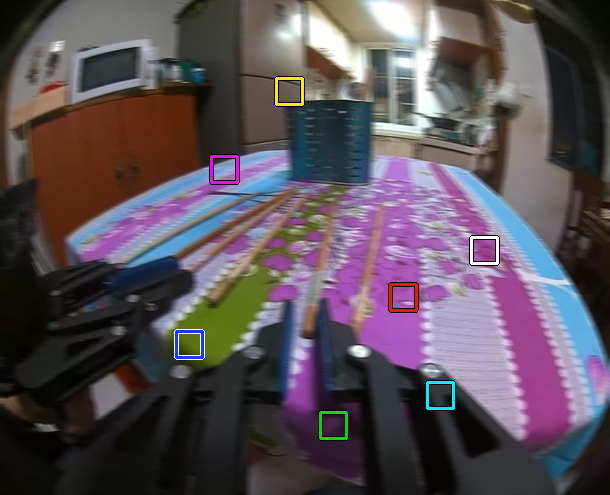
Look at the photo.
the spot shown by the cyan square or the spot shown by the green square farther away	spot shown by the green square
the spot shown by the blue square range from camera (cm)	11.1
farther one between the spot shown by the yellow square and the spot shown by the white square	spot shown by the yellow square
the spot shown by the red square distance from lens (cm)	13.9
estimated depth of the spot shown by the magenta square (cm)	56.2
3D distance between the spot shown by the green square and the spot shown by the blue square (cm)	8.6
